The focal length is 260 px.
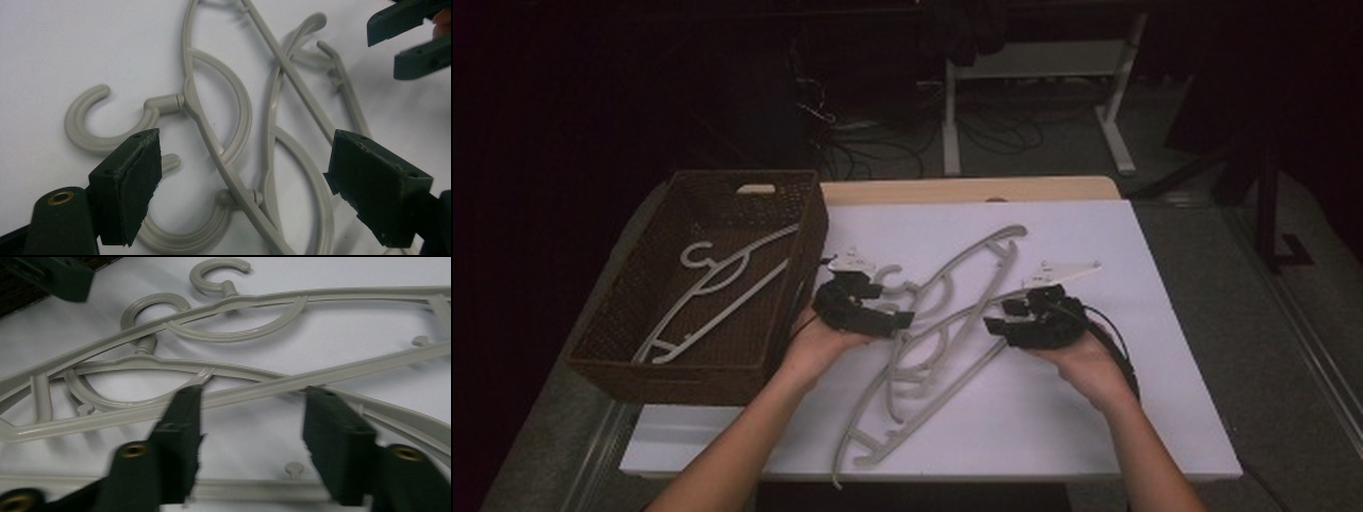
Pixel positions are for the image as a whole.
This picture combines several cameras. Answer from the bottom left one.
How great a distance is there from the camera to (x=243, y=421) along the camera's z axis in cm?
17.7

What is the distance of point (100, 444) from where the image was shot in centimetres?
18.1

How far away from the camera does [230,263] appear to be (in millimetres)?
278

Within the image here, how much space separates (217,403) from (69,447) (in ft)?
0.36

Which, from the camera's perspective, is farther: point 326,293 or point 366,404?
point 326,293

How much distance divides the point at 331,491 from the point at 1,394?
0.697ft

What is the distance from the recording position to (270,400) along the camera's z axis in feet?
0.60

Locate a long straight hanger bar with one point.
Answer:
[334, 377]

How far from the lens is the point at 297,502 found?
0.477ft

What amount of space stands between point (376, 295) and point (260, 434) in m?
0.15

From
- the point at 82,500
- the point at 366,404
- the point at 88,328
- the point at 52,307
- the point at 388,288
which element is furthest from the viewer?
the point at 52,307

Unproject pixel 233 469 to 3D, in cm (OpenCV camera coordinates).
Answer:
(0.5, 5.1, 16.0)

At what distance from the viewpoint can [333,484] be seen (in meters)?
0.08

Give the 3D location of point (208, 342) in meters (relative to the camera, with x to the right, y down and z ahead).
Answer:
(-0.014, -0.035, 0.222)

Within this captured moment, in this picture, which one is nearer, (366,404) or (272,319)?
(366,404)

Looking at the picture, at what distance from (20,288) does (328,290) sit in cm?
30.1

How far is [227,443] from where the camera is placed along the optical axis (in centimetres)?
17.0

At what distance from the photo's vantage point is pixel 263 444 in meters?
0.17
